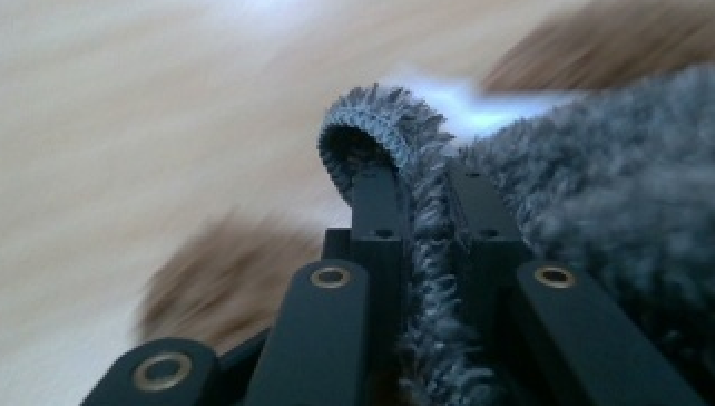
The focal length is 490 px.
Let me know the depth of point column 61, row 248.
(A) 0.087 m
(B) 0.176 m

B

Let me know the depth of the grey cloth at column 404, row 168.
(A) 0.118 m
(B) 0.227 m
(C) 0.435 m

A

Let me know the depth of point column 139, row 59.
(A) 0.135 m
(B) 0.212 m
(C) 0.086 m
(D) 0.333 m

B

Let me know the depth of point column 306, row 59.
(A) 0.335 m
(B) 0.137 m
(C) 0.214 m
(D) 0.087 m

C

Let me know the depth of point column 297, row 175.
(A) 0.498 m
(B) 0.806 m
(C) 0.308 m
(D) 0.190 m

D

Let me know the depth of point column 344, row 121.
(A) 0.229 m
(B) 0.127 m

B

